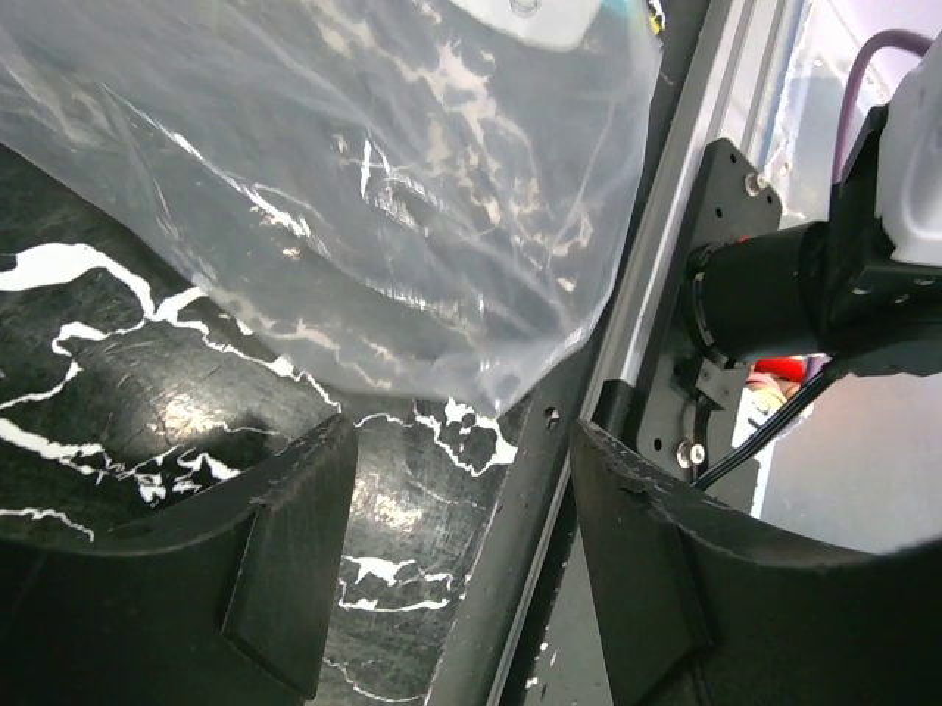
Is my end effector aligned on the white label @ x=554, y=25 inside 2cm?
no

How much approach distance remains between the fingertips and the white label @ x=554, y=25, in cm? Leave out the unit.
22.5

